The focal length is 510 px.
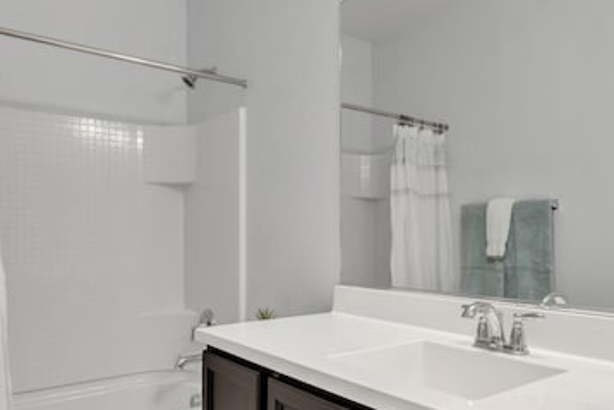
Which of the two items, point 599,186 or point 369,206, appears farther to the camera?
point 369,206

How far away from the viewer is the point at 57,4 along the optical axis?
275 cm

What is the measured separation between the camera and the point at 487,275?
1333mm

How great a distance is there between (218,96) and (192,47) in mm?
490

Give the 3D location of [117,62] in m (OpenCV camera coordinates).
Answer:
(-0.98, -0.74, 2.91)

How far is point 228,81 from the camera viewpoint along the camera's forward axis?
7.97ft

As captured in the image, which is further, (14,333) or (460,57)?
(14,333)

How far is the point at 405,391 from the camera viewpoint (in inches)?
33.5

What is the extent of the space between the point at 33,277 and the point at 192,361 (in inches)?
34.2

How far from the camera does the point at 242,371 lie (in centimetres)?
128

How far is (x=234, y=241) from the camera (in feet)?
8.09

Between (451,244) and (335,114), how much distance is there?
0.70 m

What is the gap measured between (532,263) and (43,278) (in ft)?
7.56

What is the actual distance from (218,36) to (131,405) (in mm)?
1896

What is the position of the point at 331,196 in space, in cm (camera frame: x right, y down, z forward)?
(10, -3, 189)

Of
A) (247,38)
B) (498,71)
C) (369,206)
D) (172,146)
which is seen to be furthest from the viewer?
(172,146)

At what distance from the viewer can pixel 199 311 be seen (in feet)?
9.21

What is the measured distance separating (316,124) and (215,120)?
2.82 ft

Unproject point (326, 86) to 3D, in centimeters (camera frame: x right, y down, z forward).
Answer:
(8, -43, 193)

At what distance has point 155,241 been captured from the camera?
2969 mm

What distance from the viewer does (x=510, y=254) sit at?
1.28m

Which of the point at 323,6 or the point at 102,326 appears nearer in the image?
the point at 323,6

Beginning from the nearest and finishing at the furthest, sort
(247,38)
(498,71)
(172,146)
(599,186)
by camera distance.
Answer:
1. (599,186)
2. (498,71)
3. (247,38)
4. (172,146)
